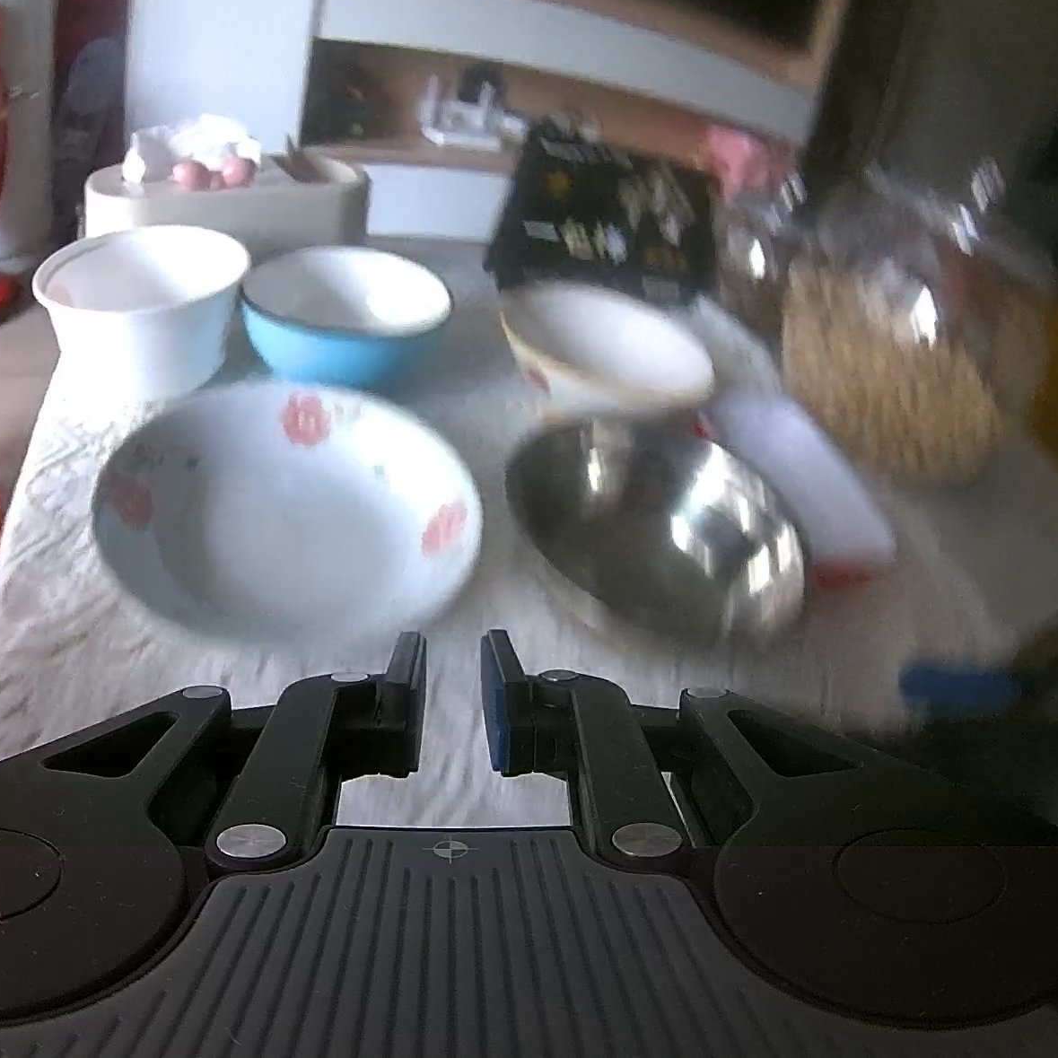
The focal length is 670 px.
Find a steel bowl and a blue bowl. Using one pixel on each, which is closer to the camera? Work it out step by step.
Steel bowl: at (658, 533), depth ≈ 37.8 cm
Blue bowl: at (363, 294), depth ≈ 46.7 cm
Compare the depths: 37.8 < 46.7
Closer to the camera: steel bowl
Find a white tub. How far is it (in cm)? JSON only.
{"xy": [159, 335], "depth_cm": 35.8}
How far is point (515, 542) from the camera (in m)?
0.366
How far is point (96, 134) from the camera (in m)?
1.456
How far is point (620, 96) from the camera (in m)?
1.905
